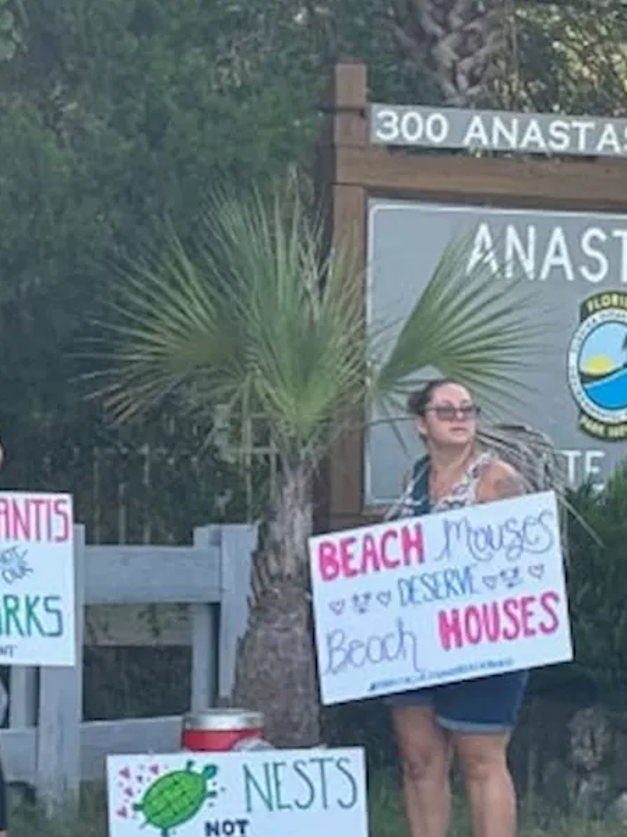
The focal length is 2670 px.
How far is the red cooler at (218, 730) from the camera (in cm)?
871.1
